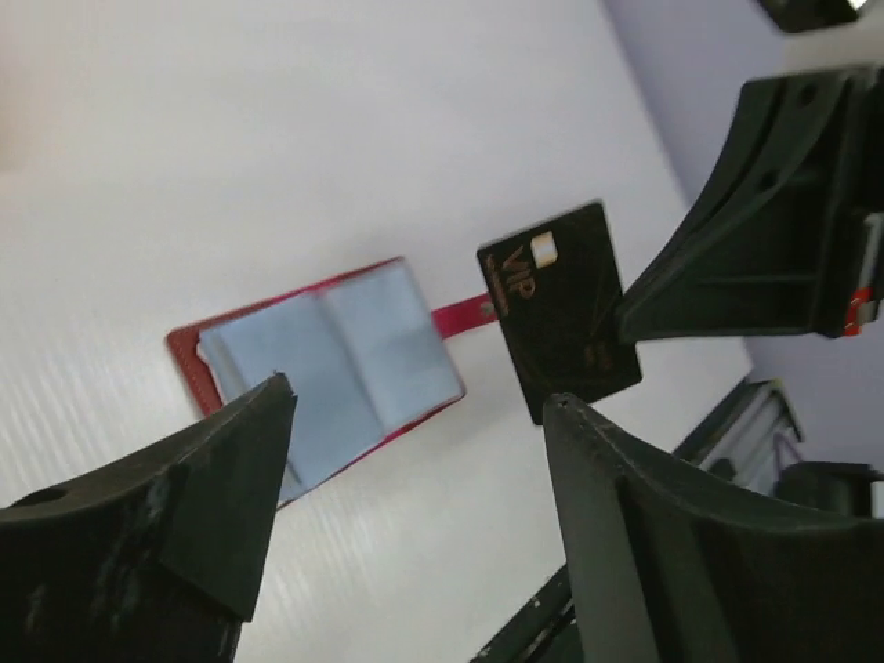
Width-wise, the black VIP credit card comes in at 5 cm.
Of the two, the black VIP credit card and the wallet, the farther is the wallet.
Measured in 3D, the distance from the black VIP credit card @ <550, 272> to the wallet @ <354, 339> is 15 cm.
